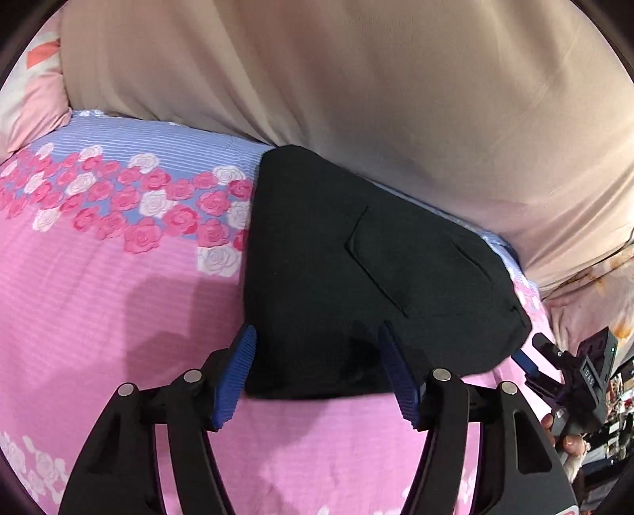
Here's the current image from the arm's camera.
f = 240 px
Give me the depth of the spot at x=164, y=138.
9.2 inches
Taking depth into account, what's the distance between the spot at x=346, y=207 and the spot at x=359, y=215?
0.5 inches
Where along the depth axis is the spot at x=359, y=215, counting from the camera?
8.6 inches
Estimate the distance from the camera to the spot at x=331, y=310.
6.4 inches
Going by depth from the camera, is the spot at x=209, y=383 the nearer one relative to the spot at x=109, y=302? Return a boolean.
true
